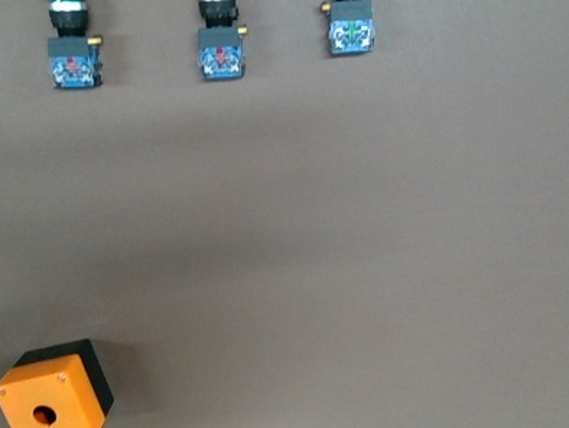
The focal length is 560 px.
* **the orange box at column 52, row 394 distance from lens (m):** 0.50
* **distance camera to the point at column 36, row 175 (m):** 0.51
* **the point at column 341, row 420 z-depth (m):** 0.58
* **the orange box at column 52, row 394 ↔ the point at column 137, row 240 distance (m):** 0.16
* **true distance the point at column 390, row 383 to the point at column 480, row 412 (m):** 0.10
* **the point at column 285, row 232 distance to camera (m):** 0.52
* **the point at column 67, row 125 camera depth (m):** 0.50
